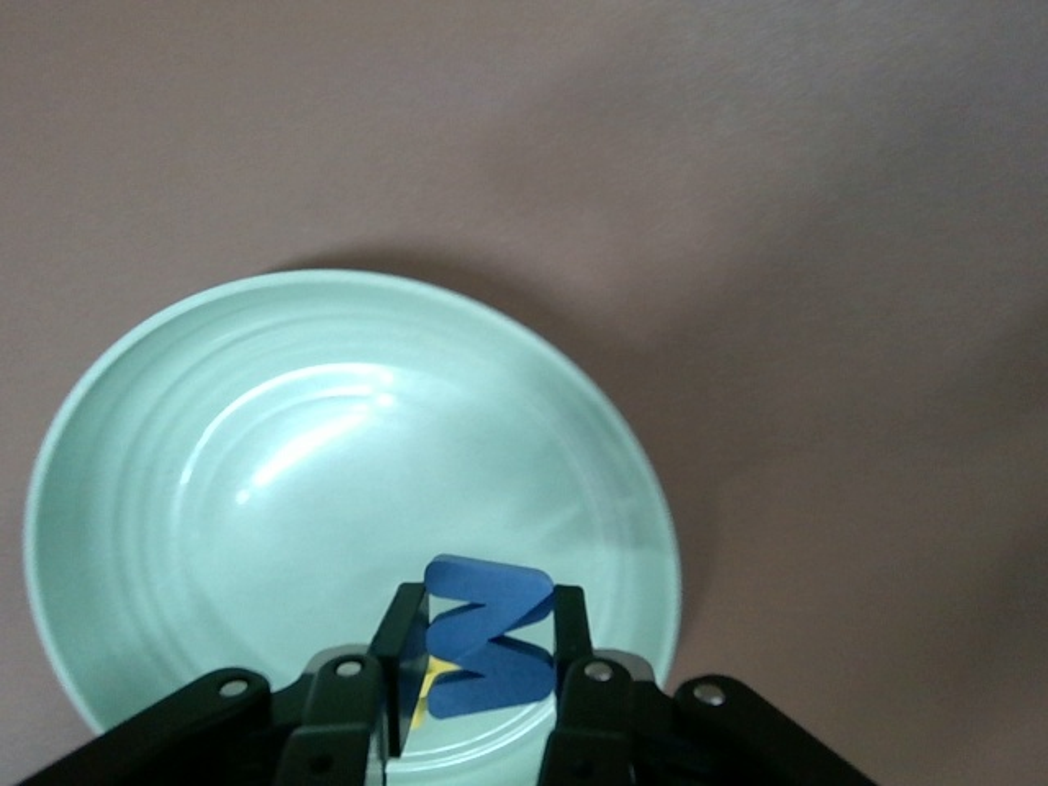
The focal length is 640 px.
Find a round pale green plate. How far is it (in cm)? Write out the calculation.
Position in the image: (271, 454)
Edge pixels: (28, 516), (646, 460)
Size in the image = √((646 − 28)² + (516 − 460)²) = 621 px
True size ≈ 18.4 cm
Distance from the camera = focal length × true size ÷ size in the image = 640 × 18.4 ÷ 621 = 19.0 cm
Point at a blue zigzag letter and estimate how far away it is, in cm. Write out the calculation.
Position in the image: (508, 672)
Edge pixels: (488, 563), (491, 708)
Size in the image = √((491 − 488)² + (708 − 563)²) = 145 px
True size ≈ 3.3 cm
Distance from the camera = focal length × true size ÷ size in the image = 640 × 3.3 ÷ 145 = 14.6 cm
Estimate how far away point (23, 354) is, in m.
0.21
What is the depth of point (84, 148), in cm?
19.0
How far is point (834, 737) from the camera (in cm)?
23.0
